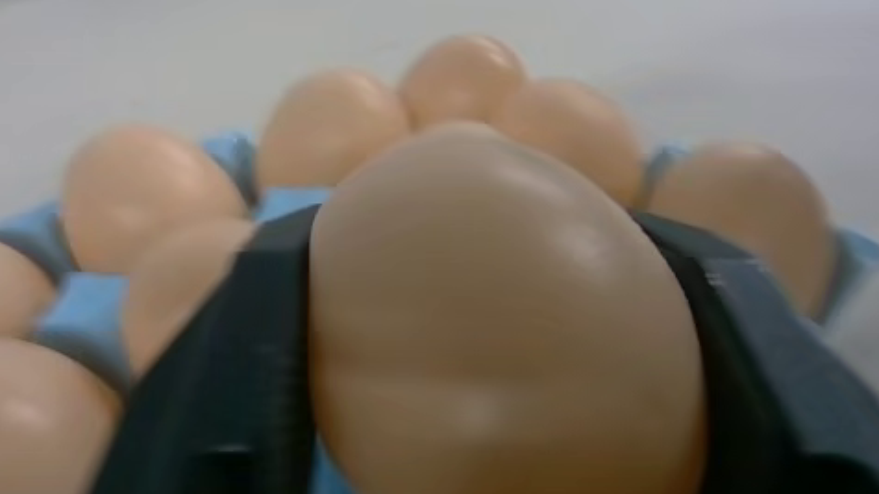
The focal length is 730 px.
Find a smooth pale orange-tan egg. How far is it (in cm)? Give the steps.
Pixel: (148, 174)
Opposite edges: (64, 226), (209, 157)
Apparent span = sqrt((209 - 64)**2 + (226 - 157)**2) = 161 px
True span ~ 3.4 cm
Depth = focal length * true span / apparent span = 730 * 3.4 / 161 = 15.4 cm
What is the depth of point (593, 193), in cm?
7.8
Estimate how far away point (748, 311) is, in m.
0.068
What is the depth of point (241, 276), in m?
0.074
